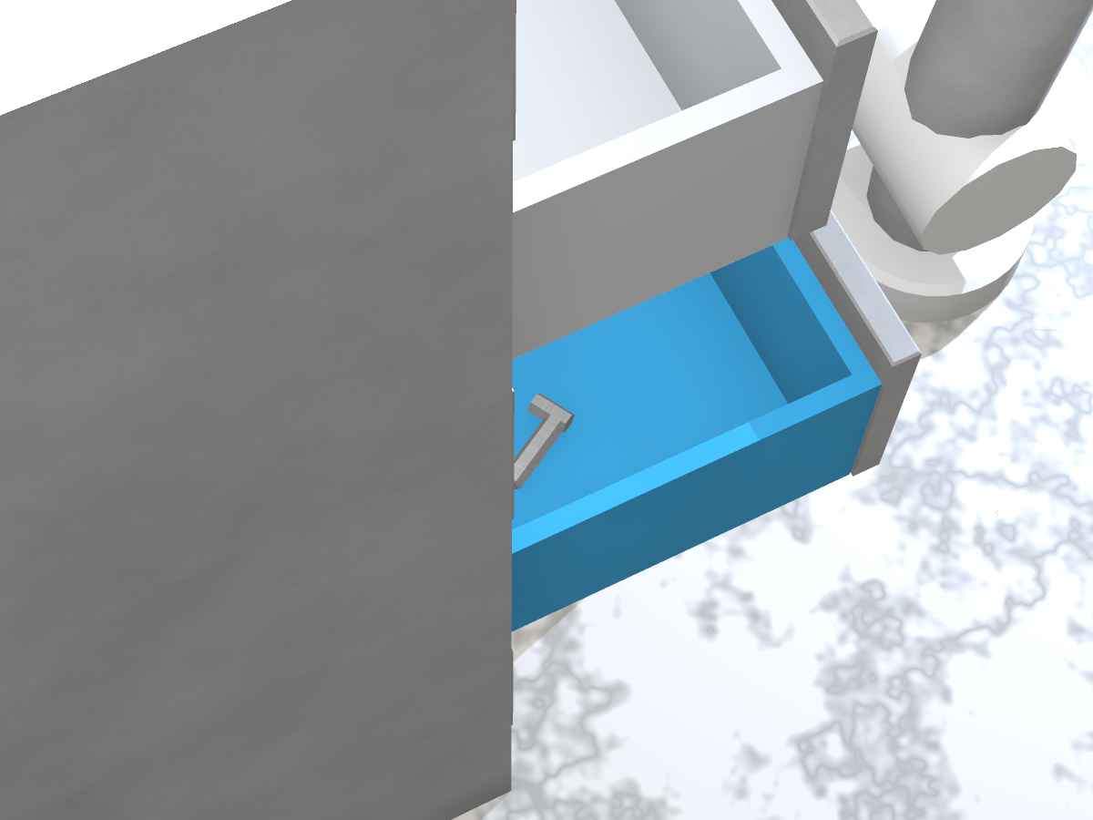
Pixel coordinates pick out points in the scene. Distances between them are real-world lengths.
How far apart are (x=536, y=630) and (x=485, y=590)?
0.275m

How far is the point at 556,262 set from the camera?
1.917 feet

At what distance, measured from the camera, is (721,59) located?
1.990ft

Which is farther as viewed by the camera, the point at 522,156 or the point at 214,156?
the point at 522,156

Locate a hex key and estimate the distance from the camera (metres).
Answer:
(540, 436), 0.863 metres

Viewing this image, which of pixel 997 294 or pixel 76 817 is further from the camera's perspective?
pixel 997 294

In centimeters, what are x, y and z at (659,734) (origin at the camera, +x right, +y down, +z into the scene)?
(5.0, 14.3, 96.2)

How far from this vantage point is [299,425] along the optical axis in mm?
539

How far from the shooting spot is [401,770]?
0.843 metres

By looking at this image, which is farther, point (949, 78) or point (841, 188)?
point (841, 188)

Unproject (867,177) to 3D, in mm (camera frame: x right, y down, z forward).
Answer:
(153, -111, 1042)

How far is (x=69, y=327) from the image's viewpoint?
448 mm

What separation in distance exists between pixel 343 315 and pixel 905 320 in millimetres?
587

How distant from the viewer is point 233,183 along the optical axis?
431 mm

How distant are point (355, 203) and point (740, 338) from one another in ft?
1.471

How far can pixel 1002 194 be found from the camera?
960 millimetres

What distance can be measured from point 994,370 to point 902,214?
0.092 meters

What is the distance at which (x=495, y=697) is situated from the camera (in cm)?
81.8
